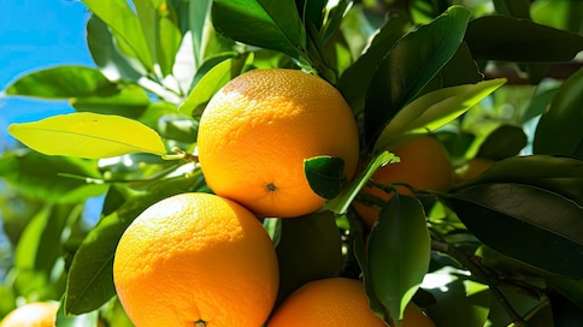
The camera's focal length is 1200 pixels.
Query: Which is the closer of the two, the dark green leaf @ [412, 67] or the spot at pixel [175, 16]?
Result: dark green leaf @ [412, 67]
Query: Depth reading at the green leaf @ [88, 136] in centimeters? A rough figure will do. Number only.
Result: 57
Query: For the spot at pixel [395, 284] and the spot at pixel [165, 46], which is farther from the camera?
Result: spot at pixel [165, 46]
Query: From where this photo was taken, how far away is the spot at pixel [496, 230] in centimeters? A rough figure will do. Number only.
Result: 56
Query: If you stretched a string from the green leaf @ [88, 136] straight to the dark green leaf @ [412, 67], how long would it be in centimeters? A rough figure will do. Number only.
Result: 15
